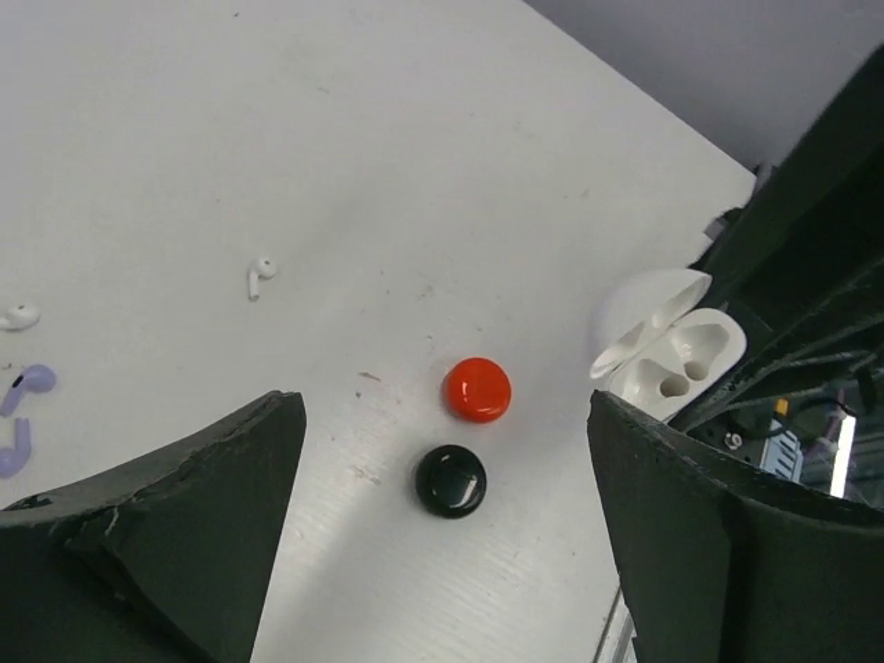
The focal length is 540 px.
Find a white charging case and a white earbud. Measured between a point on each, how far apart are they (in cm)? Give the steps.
White charging case: at (660, 352), depth: about 16.1 cm
White earbud: at (263, 268), depth: about 38.4 cm
Gap in the image plane: about 19.9 cm
Depth gap = 38.4 - 16.1 = 22.3 cm
Distance = sqrt(gap in the image plane^2 + depth gap^2) = sqrt(19.9^2 + 22.3^2) = 29.9 cm
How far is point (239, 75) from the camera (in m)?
0.450
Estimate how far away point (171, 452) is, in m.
0.098
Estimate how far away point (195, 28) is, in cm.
45.3
